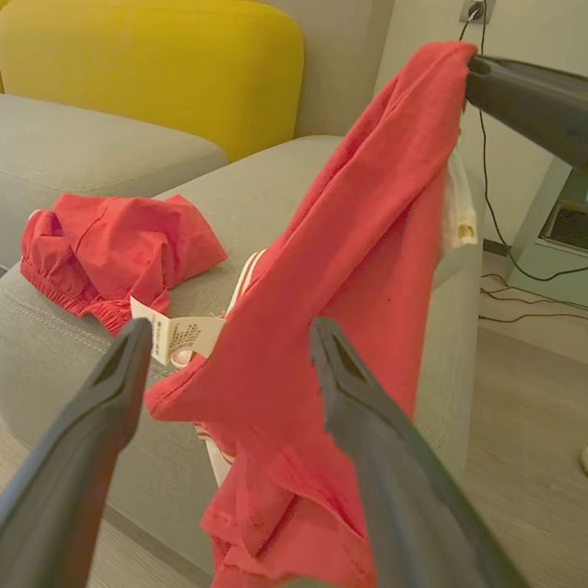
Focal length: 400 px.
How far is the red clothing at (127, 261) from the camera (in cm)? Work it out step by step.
Actual span ≈ 15.0 cm
Edges: (66, 194), (168, 305)
Span in pixels = √((168 - 66)² + (305 - 194)²) = 151 px
Distance from the camera = focal length · actual span / span in pixels = 400 · 15.0 / 151 = 39.7 cm
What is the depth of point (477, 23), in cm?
108.3
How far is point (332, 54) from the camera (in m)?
1.15
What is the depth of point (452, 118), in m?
0.15
